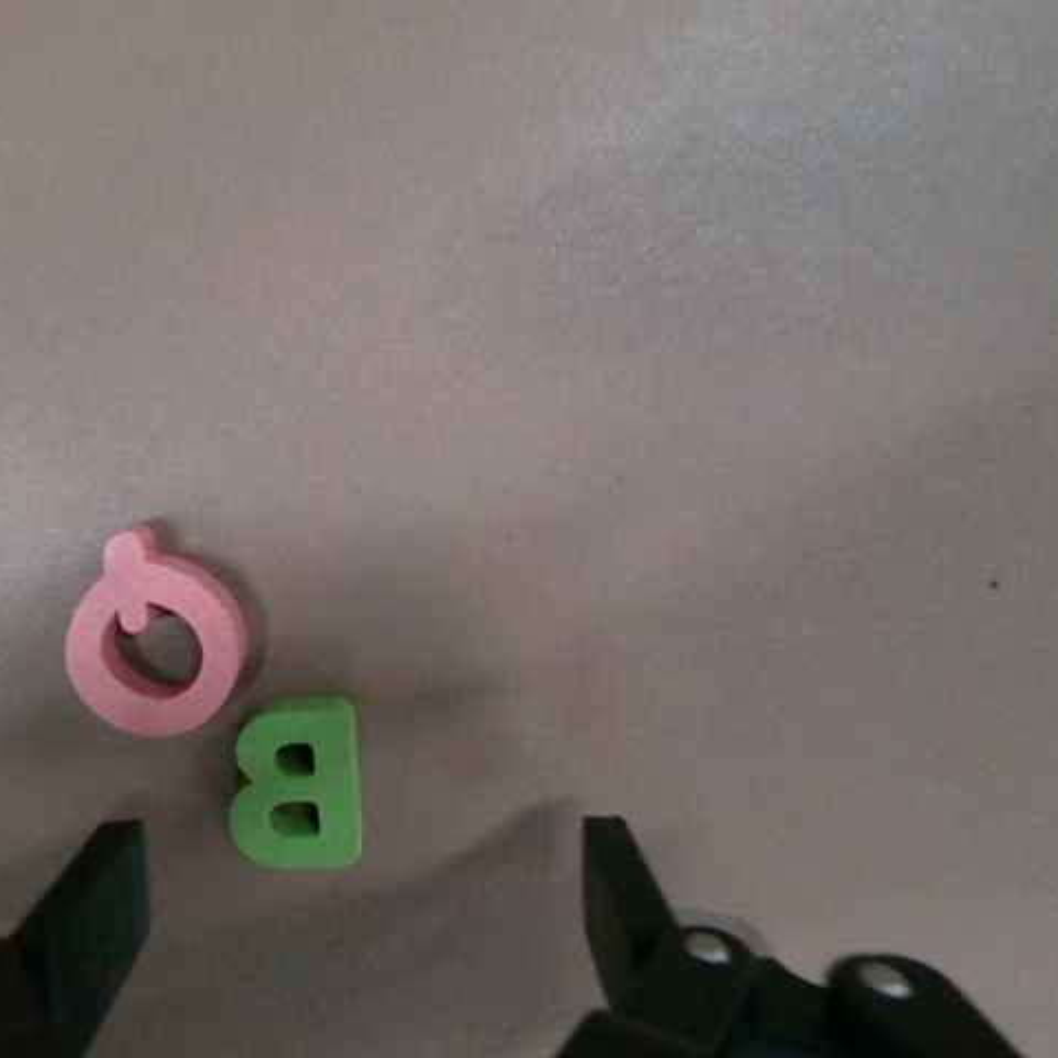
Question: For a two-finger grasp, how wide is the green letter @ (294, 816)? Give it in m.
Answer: About 0.020 m

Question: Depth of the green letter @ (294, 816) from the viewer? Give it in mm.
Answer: About 163 mm

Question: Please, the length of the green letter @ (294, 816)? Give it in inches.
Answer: About 1.3 in

